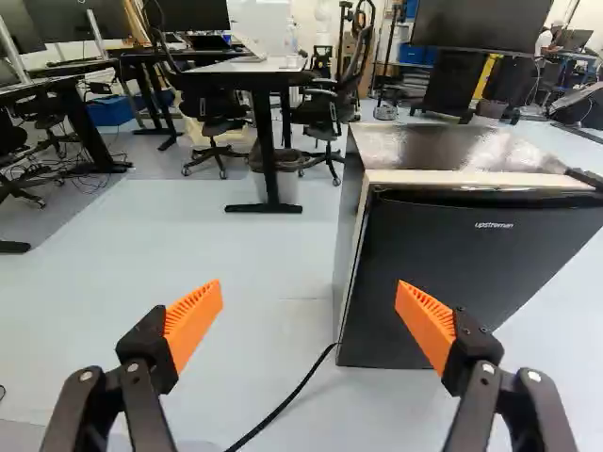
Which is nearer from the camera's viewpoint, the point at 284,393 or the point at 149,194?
the point at 284,393

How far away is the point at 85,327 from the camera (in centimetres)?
100.4

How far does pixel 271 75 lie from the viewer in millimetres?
847

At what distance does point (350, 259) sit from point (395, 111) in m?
3.798

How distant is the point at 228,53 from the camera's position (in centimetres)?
161.2

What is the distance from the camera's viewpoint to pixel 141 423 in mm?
80

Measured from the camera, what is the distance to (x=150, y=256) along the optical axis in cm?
133.2

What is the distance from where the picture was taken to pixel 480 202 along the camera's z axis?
401 millimetres

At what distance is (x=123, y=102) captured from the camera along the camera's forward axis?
11.739 ft

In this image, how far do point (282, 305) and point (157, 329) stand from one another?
3.344ft

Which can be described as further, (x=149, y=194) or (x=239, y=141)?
(x=239, y=141)

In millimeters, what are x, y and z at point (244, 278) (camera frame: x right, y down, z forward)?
(-360, 228, 1213)

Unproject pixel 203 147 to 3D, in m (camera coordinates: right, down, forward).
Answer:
(-1.261, -1.035, 2.605)

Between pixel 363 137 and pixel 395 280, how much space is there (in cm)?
37.4

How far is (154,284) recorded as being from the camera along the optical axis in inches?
46.42

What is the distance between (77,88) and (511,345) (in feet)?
10.241

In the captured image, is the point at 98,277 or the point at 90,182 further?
the point at 90,182
